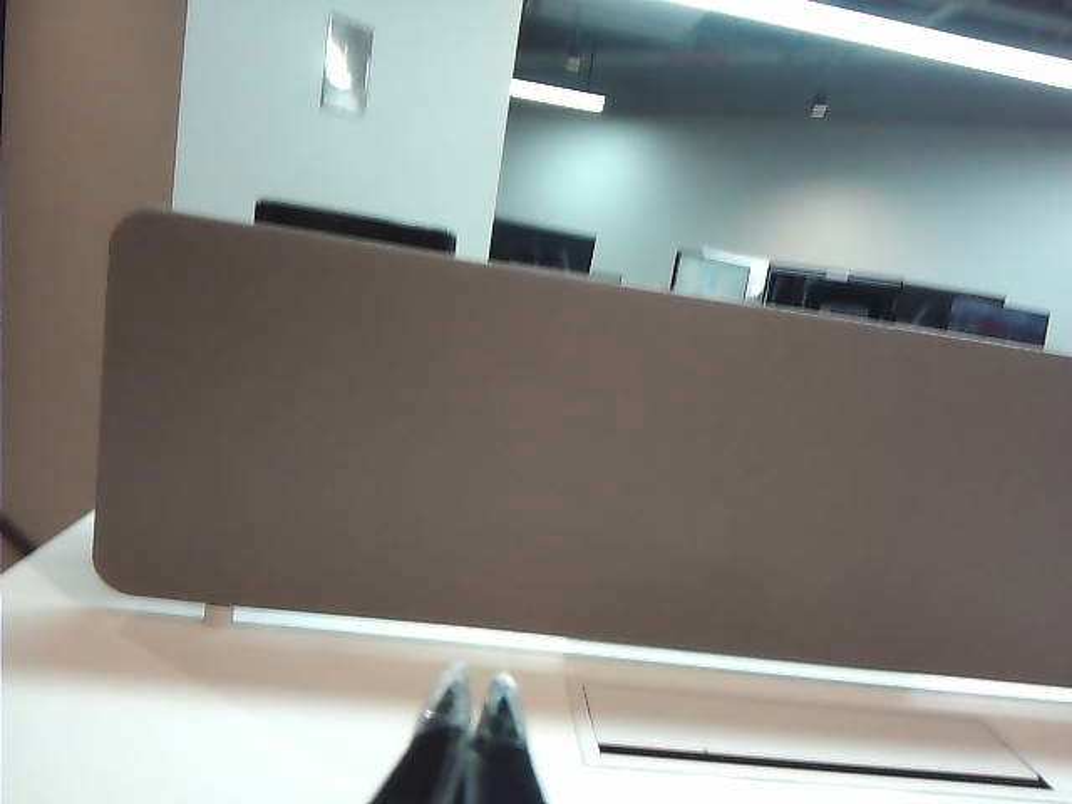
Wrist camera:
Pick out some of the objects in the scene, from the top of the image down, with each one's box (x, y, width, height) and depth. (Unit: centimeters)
- silver wall plate: [320, 13, 54, 103], 193.7 cm
- white linear ceiling light: [509, 79, 96, 35], 465.2 cm
- brown desk divider panel: [95, 213, 977, 472], 61.5 cm
- black computer monitor: [489, 219, 107, 54], 384.9 cm
- black computer monitor: [764, 266, 137, 54], 366.3 cm
- black computer monitor: [948, 296, 101, 51], 374.4 cm

